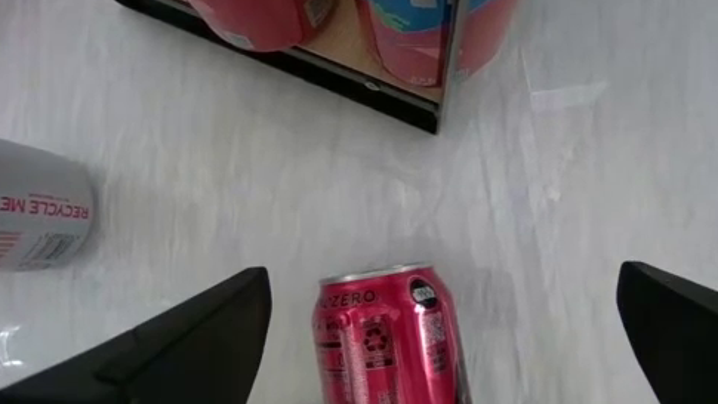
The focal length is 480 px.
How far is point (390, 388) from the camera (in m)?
0.18
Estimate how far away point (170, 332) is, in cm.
7.1
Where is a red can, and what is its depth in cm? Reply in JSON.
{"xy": [387, 370], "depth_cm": 18.4}
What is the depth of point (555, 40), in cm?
26.3
